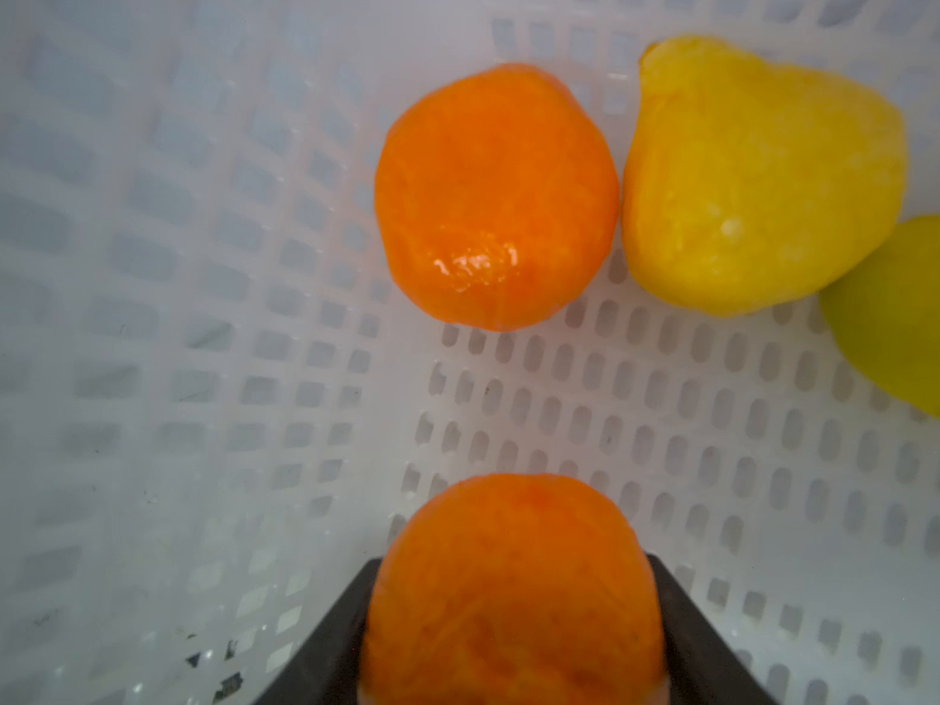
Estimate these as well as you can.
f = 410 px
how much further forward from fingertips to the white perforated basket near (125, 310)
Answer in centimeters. 0.5 cm
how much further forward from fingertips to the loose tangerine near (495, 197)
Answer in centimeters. 2.7 cm
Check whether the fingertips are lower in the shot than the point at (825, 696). no
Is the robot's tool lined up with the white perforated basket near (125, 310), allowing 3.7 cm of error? no
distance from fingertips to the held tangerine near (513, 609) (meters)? 0.032 m
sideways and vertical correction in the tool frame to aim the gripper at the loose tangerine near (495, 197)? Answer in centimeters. left by 0.2 cm / up by 7.5 cm
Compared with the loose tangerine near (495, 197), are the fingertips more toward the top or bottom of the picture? bottom
